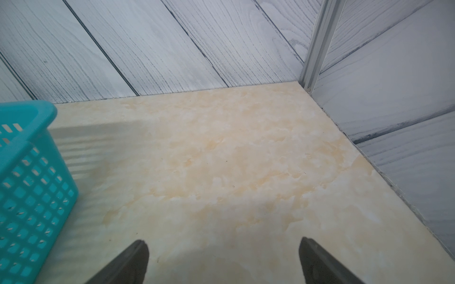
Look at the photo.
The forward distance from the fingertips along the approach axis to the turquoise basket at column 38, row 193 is 2.0 inches.
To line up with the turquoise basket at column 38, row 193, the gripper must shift left.
